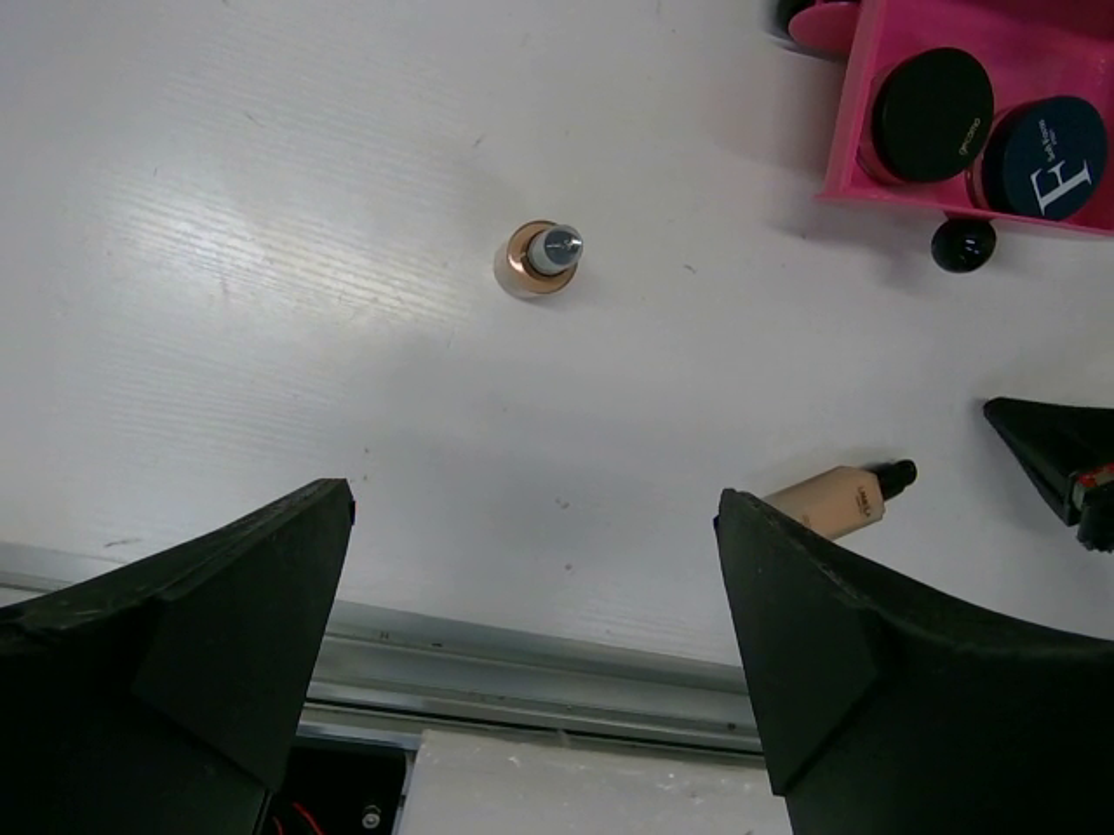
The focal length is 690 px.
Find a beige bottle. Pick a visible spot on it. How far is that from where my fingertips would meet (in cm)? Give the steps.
Where the fingertips would meet: pixel (529, 500), depth ~ 14.9 cm
Beige bottle: pixel (838, 503), depth ~ 41.8 cm
Ahead = object depth - fingertip depth = 41.8 - 14.9 = 26.9 cm
Right of the fingertips ~ 17.9 cm
Down from the fingertips ~ 3.2 cm
Straight-line distance = sqrt(ahead**2 + right**2 + down**2) = sqrt(26.9**2 + 17.9**2 + 3.2**2) = 32.5 cm
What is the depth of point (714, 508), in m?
0.43
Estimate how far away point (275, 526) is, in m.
0.11
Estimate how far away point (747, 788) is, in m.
0.46
